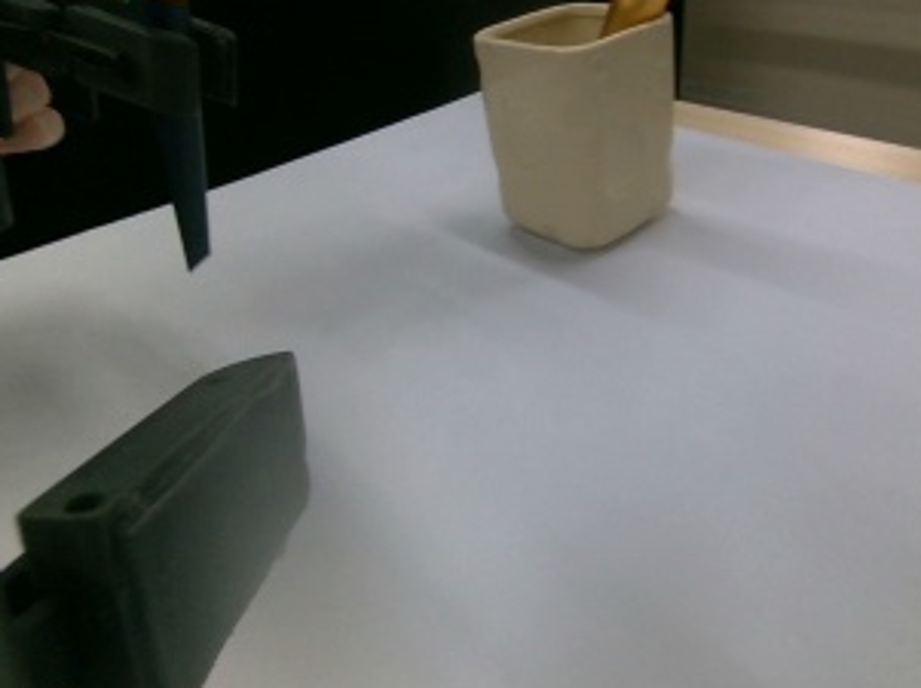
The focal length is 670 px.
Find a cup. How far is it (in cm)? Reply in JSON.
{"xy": [576, 84], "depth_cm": 30.3}
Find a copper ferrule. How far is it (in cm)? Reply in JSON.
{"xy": [637, 4], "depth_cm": 31.8}
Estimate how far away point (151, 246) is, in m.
0.430
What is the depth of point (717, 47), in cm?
157.3
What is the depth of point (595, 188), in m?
0.335
